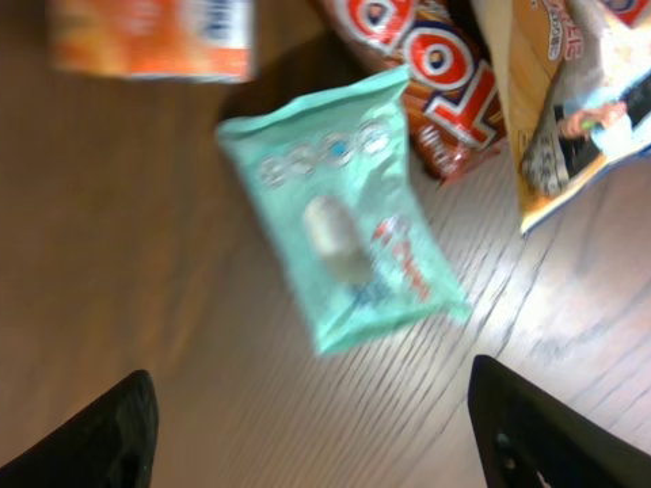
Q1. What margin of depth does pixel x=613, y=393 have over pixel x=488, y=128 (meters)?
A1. 0.071 m

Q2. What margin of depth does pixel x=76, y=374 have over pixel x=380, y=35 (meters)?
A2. 0.056 m

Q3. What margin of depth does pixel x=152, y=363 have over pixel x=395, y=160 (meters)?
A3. 0.048 m

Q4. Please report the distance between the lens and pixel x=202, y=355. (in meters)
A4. 0.246 m

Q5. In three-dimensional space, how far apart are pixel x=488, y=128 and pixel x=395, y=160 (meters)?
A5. 0.046 m

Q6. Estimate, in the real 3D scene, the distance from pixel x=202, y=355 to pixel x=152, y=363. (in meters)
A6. 0.029 m

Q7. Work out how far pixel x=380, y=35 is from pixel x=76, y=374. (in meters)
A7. 0.240 m

